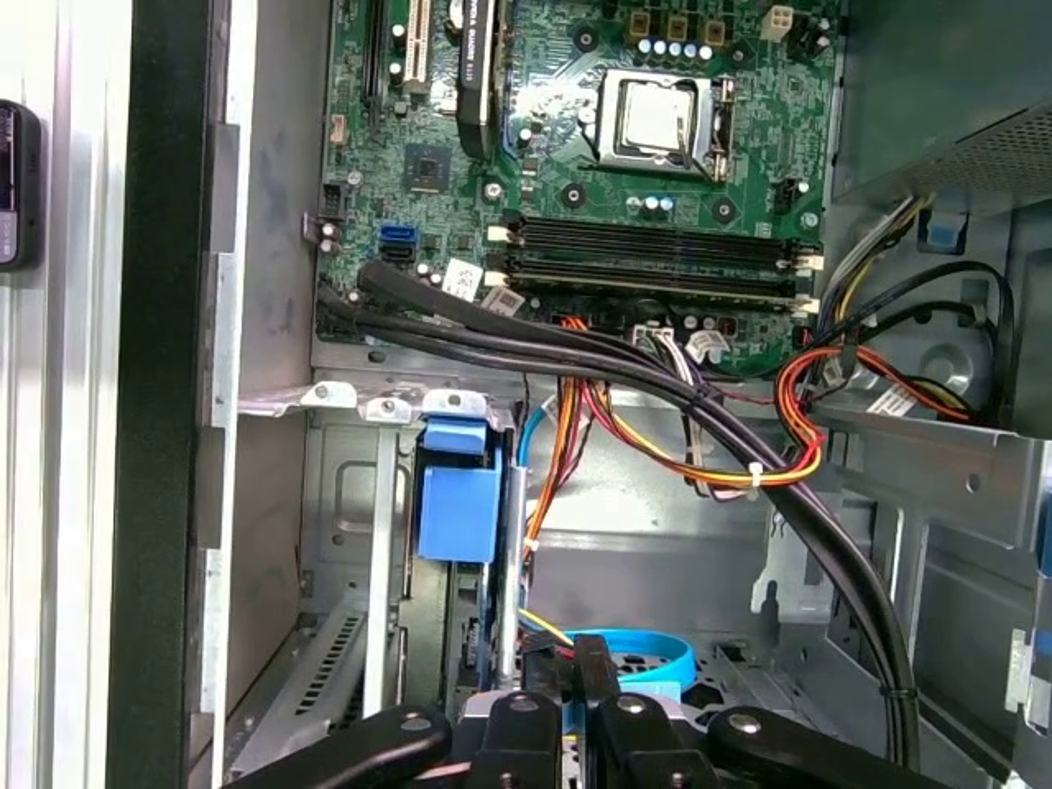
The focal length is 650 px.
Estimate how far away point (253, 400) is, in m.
0.19
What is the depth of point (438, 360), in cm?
32.4
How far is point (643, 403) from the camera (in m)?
0.34
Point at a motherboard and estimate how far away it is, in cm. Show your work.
Pixel: (609, 163)
Opposite edges: (324, 154), (825, 190)
Size in the image = √((825 − 324)² + (190 − 154)²) = 502 px
Physical size ≈ 24.5 cm
Distance = focal length × physical size ÷ size in the image = 650 × 24.5 ÷ 502 = 31.7 cm
